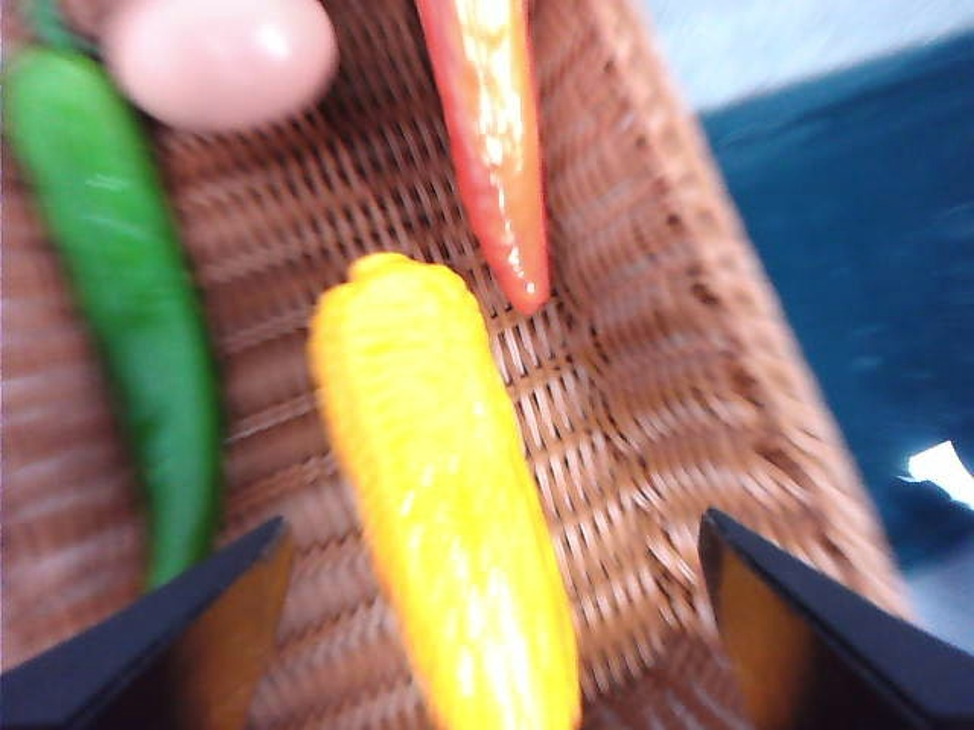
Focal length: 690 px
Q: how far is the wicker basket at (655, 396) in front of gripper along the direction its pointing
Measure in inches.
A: ~3.1 in.
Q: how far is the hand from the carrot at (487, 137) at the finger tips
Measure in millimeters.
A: ~116 mm.
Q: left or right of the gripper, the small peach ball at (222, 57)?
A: Left.
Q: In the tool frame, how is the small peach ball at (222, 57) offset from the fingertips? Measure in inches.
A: 3.0 in left, 3.3 in up and 4.0 in forward.
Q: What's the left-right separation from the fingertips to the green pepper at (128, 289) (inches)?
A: 3.9 in left.
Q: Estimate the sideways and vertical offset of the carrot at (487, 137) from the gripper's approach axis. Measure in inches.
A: 0.2 in left and 2.5 in up.
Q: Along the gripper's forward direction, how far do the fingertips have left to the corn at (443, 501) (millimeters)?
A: ~37 mm.
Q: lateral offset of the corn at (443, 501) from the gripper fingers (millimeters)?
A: 14 mm left.
